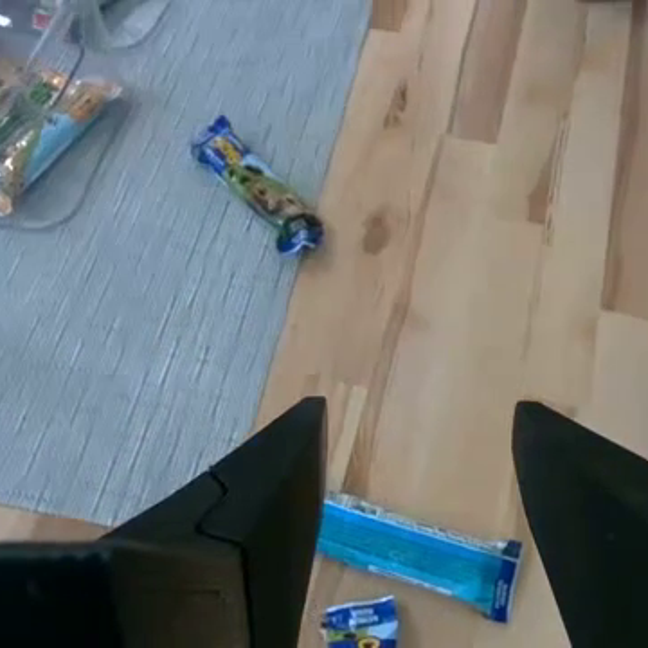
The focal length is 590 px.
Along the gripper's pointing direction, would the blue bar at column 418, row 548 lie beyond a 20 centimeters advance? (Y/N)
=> N
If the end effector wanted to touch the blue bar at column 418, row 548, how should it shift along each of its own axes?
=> 1.2 centimeters right, 16.0 centimeters down and 15.6 centimeters forward
